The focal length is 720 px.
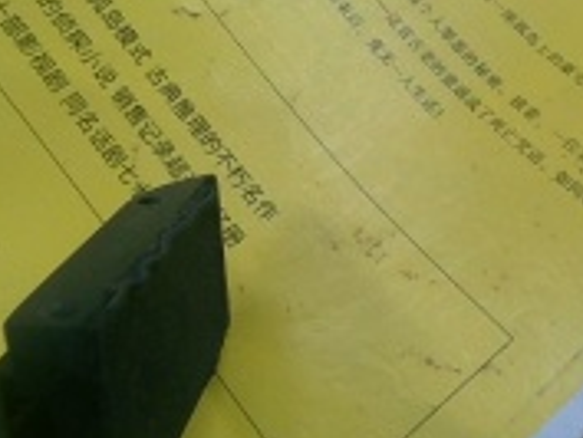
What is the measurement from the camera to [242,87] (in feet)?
0.362

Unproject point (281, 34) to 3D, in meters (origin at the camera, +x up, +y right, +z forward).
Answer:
(0.029, -0.001, 0.114)

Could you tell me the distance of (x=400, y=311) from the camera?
9.1 cm

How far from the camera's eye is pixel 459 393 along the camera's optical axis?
0.084 metres

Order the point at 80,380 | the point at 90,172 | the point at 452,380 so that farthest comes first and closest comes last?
the point at 90,172 → the point at 452,380 → the point at 80,380

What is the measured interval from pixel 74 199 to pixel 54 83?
0.019m

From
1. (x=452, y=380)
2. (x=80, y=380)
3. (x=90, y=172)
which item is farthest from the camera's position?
(x=90, y=172)

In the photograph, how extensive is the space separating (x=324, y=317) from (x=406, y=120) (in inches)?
1.26

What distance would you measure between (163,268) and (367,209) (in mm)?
34

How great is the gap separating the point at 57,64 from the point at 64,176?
18 mm

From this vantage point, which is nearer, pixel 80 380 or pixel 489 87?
pixel 80 380

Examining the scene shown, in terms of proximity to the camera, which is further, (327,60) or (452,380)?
(327,60)

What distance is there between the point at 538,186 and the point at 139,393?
0.058m

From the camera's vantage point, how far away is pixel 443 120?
103mm

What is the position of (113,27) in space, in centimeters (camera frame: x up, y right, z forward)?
(2.9, -2.7, 11.4)

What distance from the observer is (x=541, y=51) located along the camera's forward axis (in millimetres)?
107

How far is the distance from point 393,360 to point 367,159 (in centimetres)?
3.0

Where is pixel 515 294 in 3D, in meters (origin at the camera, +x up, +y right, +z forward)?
(-0.010, 0.028, 0.088)

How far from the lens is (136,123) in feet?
0.358

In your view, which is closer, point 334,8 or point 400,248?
point 400,248

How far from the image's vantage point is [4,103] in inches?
4.42

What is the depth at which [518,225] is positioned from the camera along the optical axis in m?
0.093

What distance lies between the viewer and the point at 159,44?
114mm
